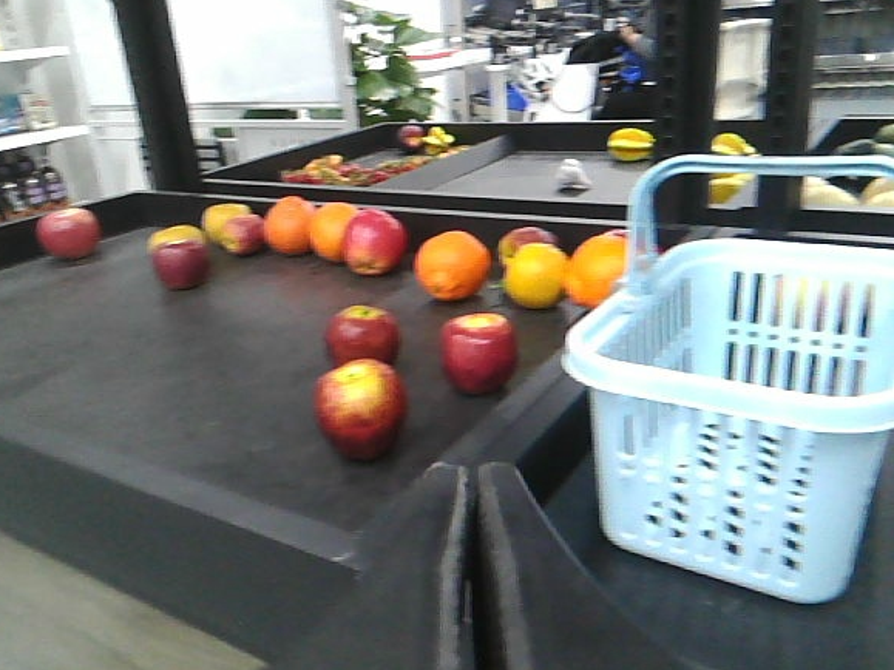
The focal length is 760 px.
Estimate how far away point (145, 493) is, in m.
0.521
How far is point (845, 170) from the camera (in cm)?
45.6
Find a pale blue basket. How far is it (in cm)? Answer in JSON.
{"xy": [760, 403], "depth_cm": 40.4}
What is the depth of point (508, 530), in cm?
9.4
